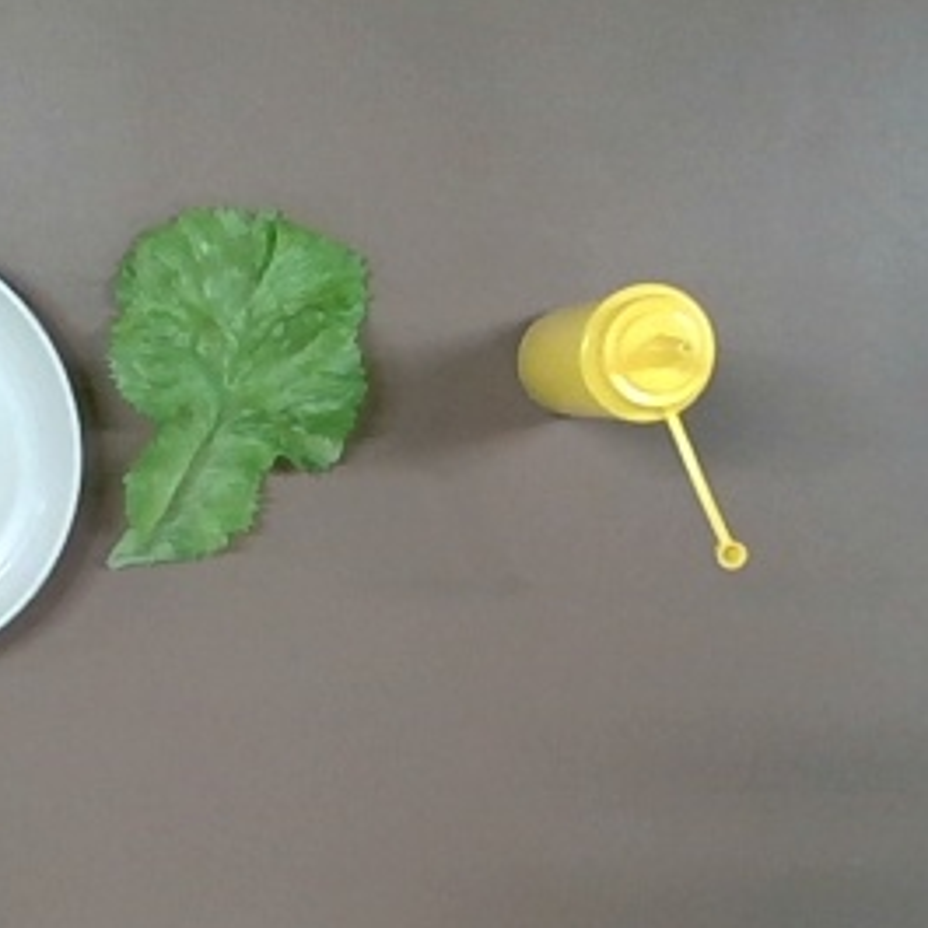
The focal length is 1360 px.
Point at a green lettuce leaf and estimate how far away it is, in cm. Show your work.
Location: (239, 302)
Edges: (238, 211), (238, 537)
Size in pixels = 537 − 211 = 326 px
Real size ≈ 14.2 cm
Depth = focal length × real size / size in pixels = 1360 × 14.2 / 326 = 59.2 cm
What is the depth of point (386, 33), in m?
0.588
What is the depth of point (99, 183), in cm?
59.9
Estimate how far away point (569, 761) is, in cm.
63.9
